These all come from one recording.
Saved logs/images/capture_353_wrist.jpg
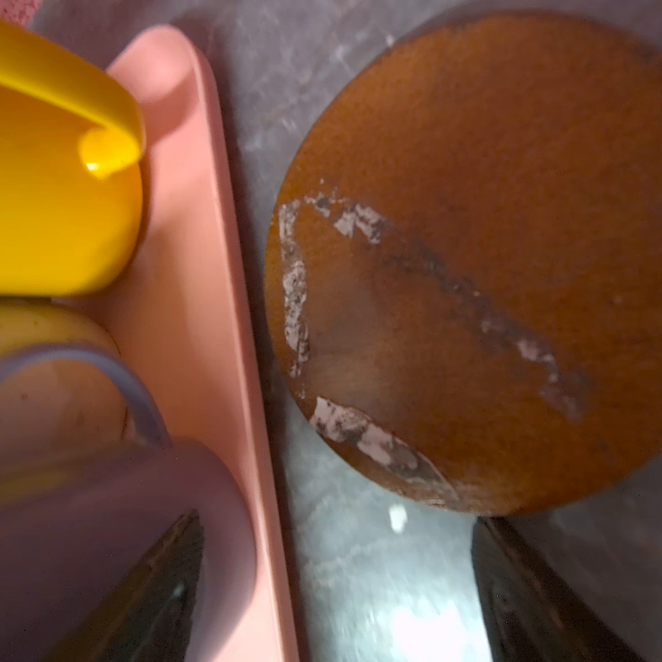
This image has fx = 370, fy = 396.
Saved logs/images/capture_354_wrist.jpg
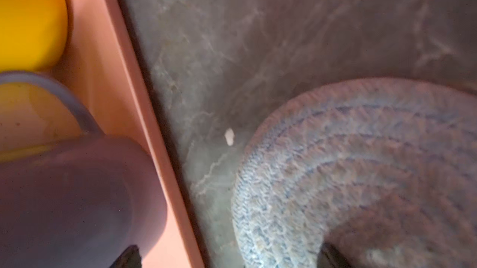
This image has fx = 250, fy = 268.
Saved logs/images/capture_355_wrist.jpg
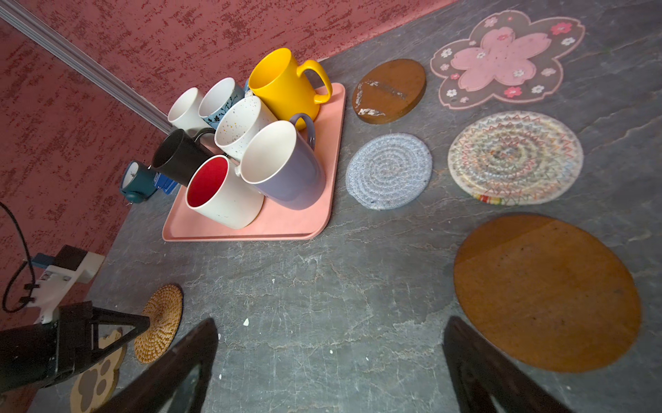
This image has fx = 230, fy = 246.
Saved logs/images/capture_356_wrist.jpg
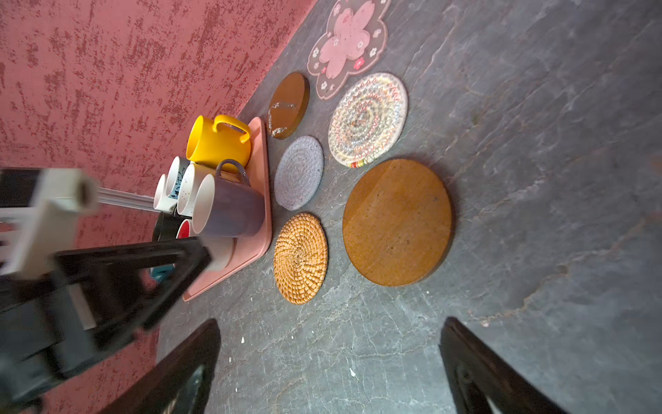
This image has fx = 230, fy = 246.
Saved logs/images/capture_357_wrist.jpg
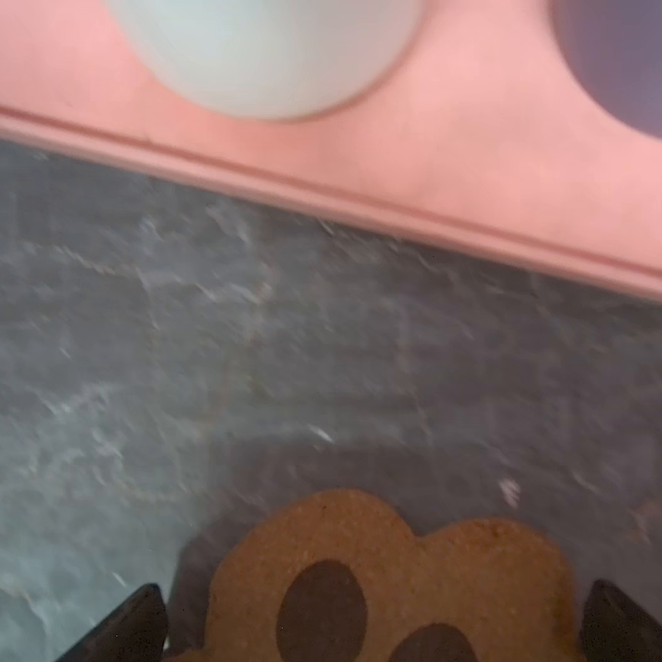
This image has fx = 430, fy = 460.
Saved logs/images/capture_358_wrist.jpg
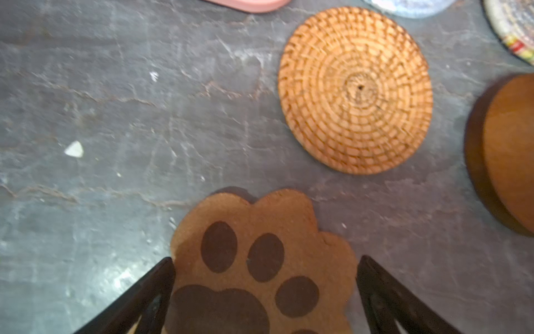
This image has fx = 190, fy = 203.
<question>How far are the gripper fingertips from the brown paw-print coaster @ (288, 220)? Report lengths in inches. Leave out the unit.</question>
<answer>1.1</answer>
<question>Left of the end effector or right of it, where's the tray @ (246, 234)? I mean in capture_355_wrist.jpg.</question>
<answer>left</answer>
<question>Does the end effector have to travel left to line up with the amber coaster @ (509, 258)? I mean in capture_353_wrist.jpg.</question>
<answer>no</answer>
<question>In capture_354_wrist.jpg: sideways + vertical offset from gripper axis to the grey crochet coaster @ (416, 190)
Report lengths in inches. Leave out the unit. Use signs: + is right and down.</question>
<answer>2.4, -1.3</answer>
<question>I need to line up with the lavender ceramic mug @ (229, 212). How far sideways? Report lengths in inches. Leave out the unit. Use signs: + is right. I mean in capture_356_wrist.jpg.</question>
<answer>-5.5</answer>
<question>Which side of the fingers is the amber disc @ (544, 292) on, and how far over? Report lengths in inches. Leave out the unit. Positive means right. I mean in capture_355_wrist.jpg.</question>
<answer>6.7</answer>
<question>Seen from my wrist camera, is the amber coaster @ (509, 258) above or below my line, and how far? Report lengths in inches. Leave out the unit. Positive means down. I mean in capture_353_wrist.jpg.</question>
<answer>-2.5</answer>
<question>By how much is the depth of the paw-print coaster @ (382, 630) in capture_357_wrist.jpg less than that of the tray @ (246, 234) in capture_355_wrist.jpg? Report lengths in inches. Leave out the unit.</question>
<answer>10.6</answer>
